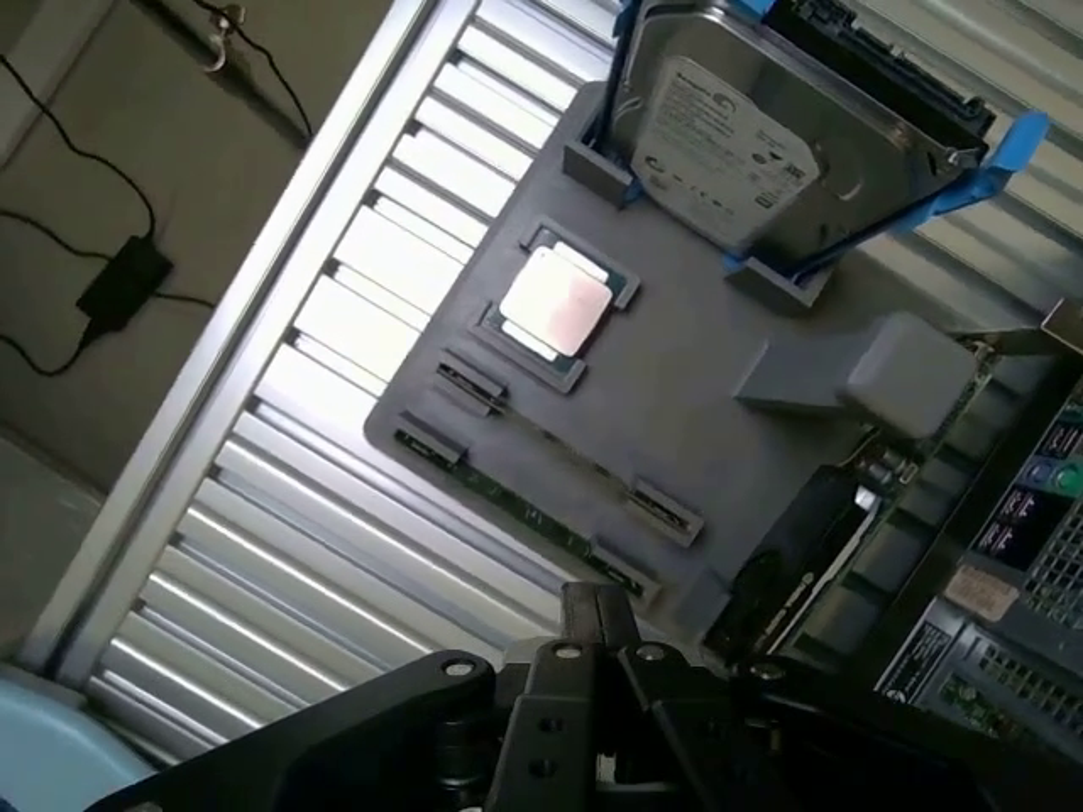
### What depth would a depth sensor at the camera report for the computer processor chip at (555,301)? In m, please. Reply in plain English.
From where the picture was taken, the computer processor chip at (555,301) is about 0.31 meters away.

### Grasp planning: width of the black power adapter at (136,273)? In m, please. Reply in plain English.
The black power adapter at (136,273) is approximately 0.09 meters in width.

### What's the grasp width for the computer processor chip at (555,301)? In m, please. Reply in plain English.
The computer processor chip at (555,301) measures 0.04 meters across.

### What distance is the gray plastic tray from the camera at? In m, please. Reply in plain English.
The camera is separated from the gray plastic tray by 0.32 meters.

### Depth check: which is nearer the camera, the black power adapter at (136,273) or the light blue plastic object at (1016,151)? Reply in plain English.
Of the light blue plastic object at (1016,151) and the black power adapter at (136,273), the one nearer the lens is the light blue plastic object.

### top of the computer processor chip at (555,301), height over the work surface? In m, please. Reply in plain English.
The top of the computer processor chip at (555,301) is 0.02 meters above the work surface.

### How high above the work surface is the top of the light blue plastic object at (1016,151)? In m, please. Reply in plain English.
The top of the light blue plastic object at (1016,151) is 0.17 meters above the work surface.

